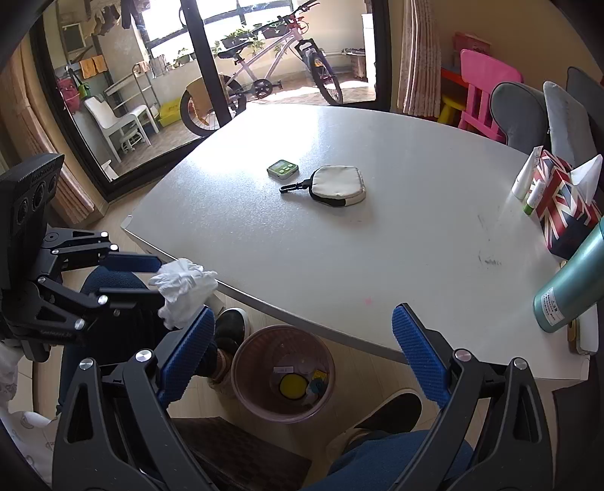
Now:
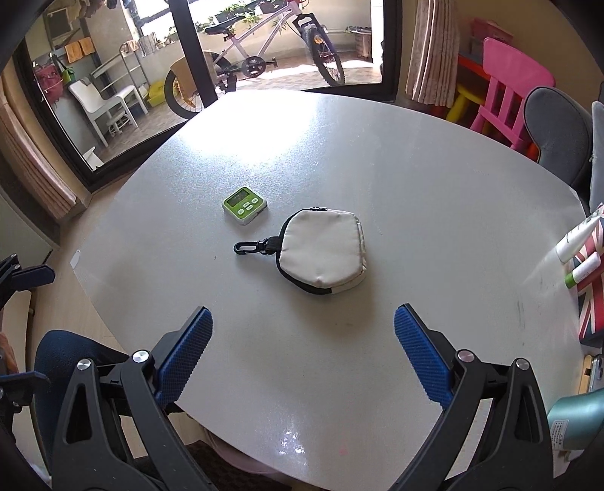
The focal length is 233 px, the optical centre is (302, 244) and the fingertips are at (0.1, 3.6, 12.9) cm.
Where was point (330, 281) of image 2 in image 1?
[344, 195]
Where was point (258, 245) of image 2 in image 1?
[297, 185]
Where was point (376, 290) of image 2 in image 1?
[373, 204]
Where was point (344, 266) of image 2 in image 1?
[352, 188]
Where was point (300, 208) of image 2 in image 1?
[321, 168]
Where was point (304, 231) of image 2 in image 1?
[326, 175]
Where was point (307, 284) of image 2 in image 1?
[330, 198]
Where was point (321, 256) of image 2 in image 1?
[337, 185]
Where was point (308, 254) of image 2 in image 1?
[329, 185]
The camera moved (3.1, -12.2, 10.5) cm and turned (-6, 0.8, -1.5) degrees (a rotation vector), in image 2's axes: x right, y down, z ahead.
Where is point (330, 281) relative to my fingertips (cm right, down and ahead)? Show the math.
Same point in image 1: (344, 195)
Lens distortion: small
Corrected for the turn = (344, 195) rotated by (6, -0.8, 1.5) degrees = (343, 170)
Shift in y = 170 - 281 = -111 px
Pixels from centre = 170 - 244 = -74 px
Depth = (focal length · move down - pixels from centre · move ahead) / shift = (233 · (-12.2) - (-74) · 10.5) / (-111) = (-2842.6 - (-777)) / (-111) = -2065.6 / (-111) = 18.6 cm
Right of the camera = (x - centre x) · depth / focal length = (330 - 302) · 18.6 / 233 = 2.2 cm
Down from the camera = (y - centre y) · depth / focal length = (281 - 244) · 18.6 / 233 = 3.0 cm
Offset = (right, down, depth) - fingertips = (2.2, 3.0, 18.6) - (0.1, 3.6, 12.9) = (2.1, -0.6, 5.7) cm
Would the fingertips close on that exact spot? no
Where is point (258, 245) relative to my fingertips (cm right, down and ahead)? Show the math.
Same point in image 1: (297, 185)
Lens distortion: small
Corrected for the turn = (297, 185) rotated by (6, -0.8, 1.5) degrees = (295, 158)
Shift in y = 158 - 245 = -87 px
Pixels from centre = 158 - 244 = -86 px
Depth = (focal length · move down - pixels from centre · move ahead) / shift = (233 · (-12.2) - (-86) · 10.5) / (-87) = (-2842.6 - (-903)) / (-87) = -1939.6 / (-87) = 22.3 cm
Right of the camera = (x - centre x) · depth / focal length = (258 - 302) · 22.3 / 233 = -4.2 cm
Down from the camera = (y - centre y) · depth / focal length = (245 - 244) · 22.3 / 233 = 0.1 cm
Offset = (right, down, depth) - fingertips = (-4.2, 0.1, 22.3) - (0.1, 3.6, 12.9) = (-4.3, -3.5, 9.4) cm
Would the fingertips close on that exact spot? no
